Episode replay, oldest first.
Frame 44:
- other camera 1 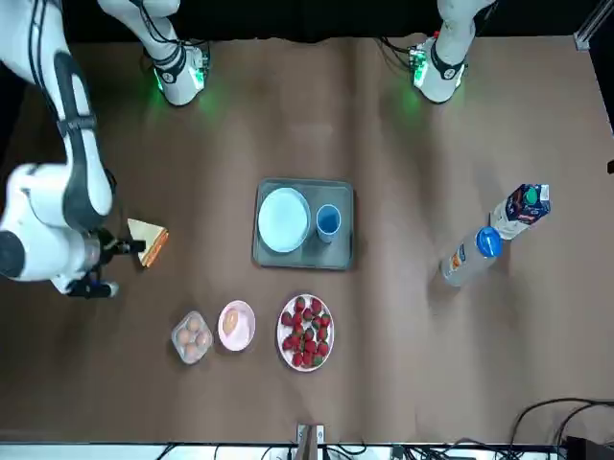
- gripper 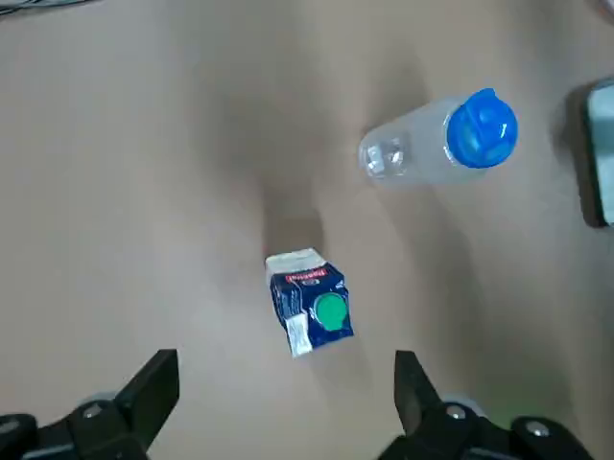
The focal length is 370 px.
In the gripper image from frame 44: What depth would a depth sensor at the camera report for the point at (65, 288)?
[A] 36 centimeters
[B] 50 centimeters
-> B
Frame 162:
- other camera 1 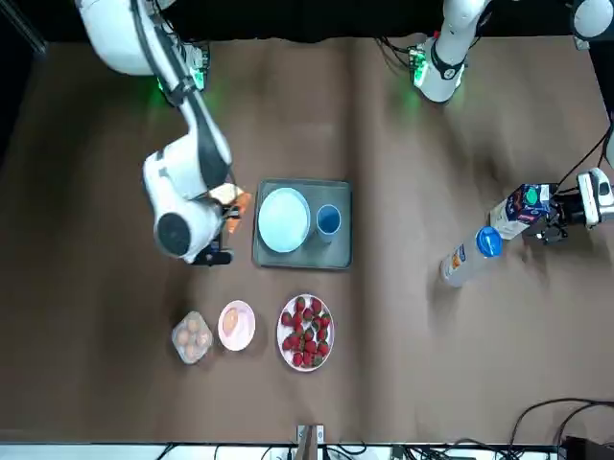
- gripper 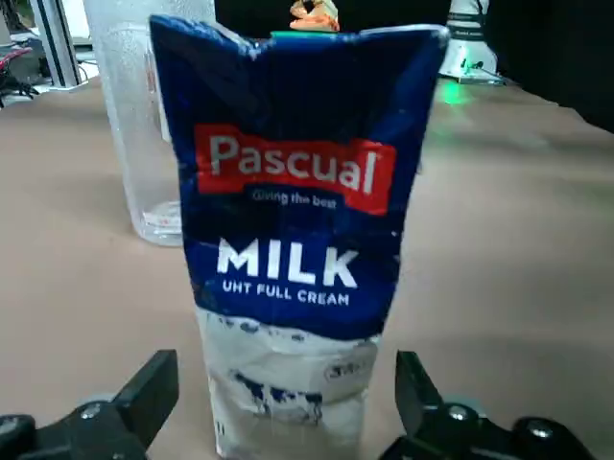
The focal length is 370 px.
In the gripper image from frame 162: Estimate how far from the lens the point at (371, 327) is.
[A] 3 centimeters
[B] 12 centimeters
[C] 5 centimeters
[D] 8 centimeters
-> B
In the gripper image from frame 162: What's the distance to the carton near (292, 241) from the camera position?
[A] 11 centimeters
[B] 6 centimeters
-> A
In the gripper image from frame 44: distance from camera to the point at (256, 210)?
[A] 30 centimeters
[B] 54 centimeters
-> B
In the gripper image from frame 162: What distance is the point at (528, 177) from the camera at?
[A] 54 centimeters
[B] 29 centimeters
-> A
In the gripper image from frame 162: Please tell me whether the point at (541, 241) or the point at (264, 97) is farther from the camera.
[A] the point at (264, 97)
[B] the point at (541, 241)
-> B
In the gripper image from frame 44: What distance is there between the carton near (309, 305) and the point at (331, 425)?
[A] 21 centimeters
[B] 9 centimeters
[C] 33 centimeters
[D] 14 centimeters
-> C
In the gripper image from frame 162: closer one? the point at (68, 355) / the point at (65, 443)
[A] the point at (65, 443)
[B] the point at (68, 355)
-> A
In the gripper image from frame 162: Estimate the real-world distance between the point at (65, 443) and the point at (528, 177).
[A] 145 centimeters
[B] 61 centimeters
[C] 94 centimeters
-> B
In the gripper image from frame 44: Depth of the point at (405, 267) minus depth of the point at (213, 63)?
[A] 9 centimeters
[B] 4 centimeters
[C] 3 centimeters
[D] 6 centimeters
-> A
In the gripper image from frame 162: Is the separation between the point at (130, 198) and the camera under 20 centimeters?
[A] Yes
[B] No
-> B
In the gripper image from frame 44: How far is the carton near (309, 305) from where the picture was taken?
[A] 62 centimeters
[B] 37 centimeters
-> B
